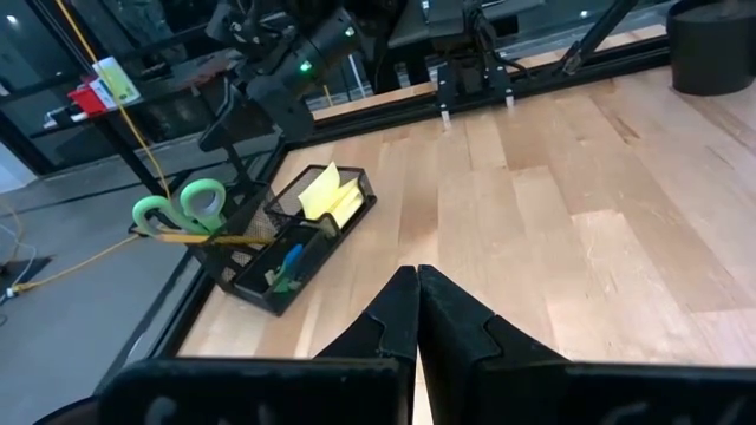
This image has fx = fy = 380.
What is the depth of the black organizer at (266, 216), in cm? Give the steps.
Real size ~ 13.6 cm
Edges: (237, 183), (326, 257)
Size in pixels = sqrt((326 - 237)**2 + (257 - 183)**2) = 116 px
Depth = focal length * real size / size in pixels = 380 * 13.6 / 116 = 44.6 cm
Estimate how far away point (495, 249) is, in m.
0.395
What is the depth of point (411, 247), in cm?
43.6
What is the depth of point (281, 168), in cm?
69.6
